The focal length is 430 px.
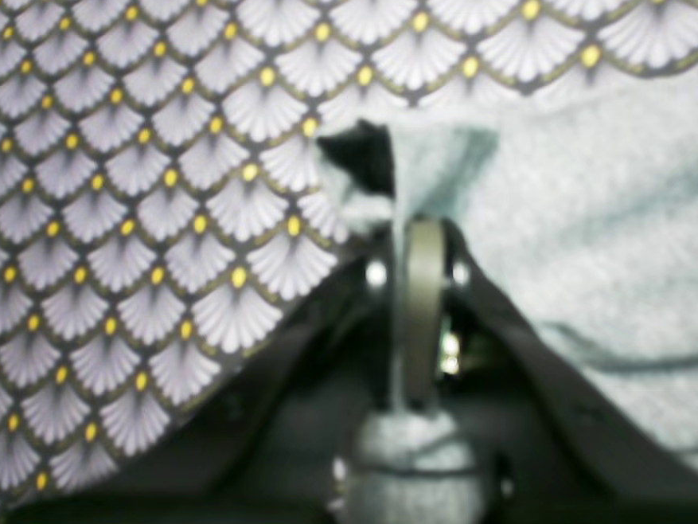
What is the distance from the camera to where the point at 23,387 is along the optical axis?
19.3 centimetres

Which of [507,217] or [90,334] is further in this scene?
[90,334]

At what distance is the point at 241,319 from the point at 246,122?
3.01 inches

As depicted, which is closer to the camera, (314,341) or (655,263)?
(314,341)

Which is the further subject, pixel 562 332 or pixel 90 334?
pixel 90 334

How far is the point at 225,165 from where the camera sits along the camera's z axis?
175 millimetres

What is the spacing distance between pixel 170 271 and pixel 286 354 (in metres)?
0.116

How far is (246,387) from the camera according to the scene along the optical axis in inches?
2.71

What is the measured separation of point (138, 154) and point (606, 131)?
178 mm

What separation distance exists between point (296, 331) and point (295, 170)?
0.094m

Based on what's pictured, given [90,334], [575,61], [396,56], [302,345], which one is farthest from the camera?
[90,334]

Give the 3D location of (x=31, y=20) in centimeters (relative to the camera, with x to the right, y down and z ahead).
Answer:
(-15.9, -12.2, 24.4)

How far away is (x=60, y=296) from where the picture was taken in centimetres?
19.5

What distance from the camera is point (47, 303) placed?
197 mm

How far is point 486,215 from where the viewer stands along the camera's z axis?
0.121 meters

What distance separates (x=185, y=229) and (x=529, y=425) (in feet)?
0.490

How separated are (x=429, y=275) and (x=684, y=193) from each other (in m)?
0.076

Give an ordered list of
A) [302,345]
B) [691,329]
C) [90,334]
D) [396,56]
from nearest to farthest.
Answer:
[302,345]
[691,329]
[396,56]
[90,334]

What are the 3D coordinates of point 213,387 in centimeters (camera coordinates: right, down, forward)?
(-4.7, 4.5, 15.9)

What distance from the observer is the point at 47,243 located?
204 mm

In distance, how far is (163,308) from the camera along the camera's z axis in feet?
0.570

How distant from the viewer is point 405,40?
157 mm

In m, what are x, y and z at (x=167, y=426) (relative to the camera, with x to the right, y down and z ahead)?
(-0.064, 0.059, 0.163)
